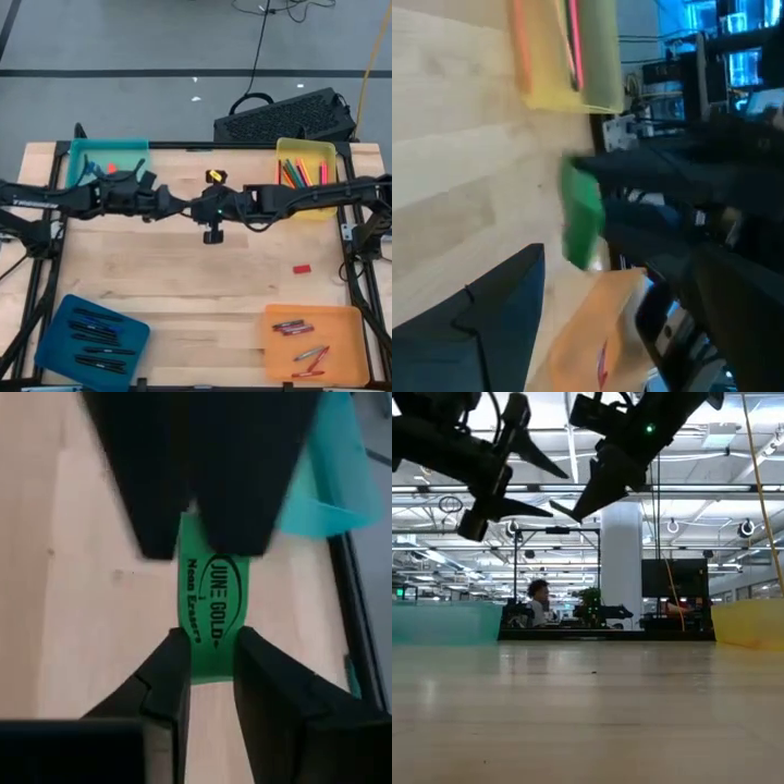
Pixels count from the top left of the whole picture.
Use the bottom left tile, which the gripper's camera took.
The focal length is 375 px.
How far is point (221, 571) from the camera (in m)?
0.097
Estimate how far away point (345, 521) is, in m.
0.372
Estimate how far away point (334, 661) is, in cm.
36.8
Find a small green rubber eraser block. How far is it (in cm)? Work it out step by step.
Position in the image: (214, 599)
Edge pixels: (177, 598), (247, 597)
Apparent size = √((247 - 177)² + (598 - 597)²) = 70 px
Physical size ≈ 1.8 cm
Depth = focal length × physical size / apparent size = 375 × 1.8 / 70 = 9.6 cm
